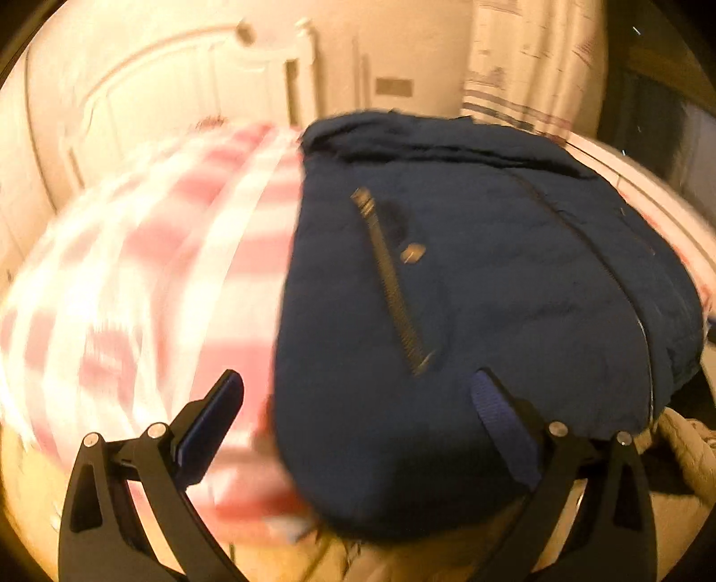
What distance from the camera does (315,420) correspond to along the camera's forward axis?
103 millimetres

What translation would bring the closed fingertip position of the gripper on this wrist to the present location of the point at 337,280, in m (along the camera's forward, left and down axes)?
(0.020, 0.011, -0.043)

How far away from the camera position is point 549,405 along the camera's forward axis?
0.094 meters

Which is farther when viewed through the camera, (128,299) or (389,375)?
(128,299)

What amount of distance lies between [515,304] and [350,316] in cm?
8.7

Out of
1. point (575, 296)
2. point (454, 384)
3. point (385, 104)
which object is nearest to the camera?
point (454, 384)

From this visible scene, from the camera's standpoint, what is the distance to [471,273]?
0.148 m

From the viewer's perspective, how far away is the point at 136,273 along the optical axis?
150 millimetres

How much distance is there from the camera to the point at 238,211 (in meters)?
0.238

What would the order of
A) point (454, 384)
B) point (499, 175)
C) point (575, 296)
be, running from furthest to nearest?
1. point (499, 175)
2. point (575, 296)
3. point (454, 384)

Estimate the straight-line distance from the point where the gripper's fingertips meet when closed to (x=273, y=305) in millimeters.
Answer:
67

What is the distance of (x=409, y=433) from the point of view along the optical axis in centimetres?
9.6

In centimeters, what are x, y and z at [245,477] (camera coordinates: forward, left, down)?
(9.5, 5.0, 8.1)

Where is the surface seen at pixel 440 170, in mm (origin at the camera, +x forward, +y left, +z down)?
(259, -86, -131)

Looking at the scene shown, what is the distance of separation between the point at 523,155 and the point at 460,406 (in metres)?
0.349

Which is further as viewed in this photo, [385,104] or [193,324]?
[385,104]

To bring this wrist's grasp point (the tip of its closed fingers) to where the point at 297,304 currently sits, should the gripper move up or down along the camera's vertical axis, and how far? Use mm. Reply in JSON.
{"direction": "up", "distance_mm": 30}

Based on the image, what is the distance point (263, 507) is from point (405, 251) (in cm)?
15.8

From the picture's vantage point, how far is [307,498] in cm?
8.7

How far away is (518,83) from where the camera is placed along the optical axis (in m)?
0.595

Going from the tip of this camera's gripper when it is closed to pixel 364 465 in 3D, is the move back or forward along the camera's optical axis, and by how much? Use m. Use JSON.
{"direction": "back", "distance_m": 0.039}

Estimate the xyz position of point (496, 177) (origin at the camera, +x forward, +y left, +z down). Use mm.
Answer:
(252, -149, -127)

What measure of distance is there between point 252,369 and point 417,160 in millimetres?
273

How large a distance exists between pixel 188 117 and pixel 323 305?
49.50 inches

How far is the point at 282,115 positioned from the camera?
0.931 meters

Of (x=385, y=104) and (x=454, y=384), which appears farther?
(x=385, y=104)

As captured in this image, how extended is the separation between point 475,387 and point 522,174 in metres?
0.291
